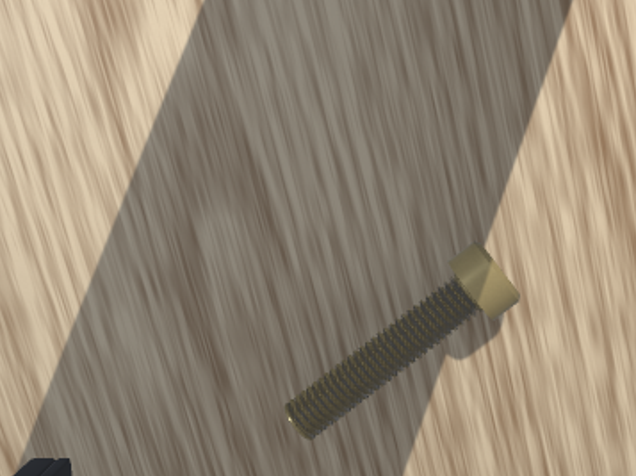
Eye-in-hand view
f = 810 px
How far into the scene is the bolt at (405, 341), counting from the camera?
26.3cm

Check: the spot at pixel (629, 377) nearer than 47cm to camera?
yes

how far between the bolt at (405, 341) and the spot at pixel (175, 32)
12.5cm

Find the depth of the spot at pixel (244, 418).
29.0cm

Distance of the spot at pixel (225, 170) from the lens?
27.8cm

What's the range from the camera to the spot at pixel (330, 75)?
27.1cm

